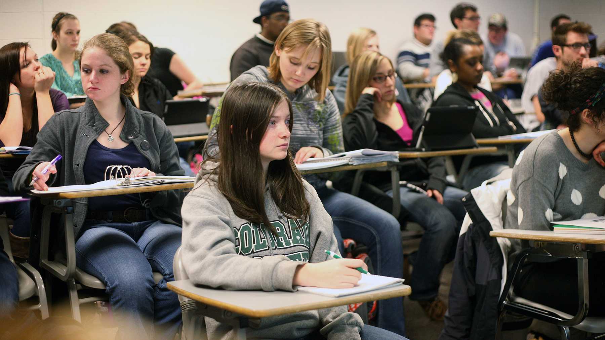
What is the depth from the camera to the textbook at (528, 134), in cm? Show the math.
Edges: (497, 137), (553, 130)
Actual span across the line of sight: about 31.0 cm
Span in the image = sqrt((553 - 497)^2 + (137 - 130)^2) = 56 px
Focal length: about 600 px
Depth = focal length * actual span / span in the image = 600 * 31.0 / 56 = 332.1 cm
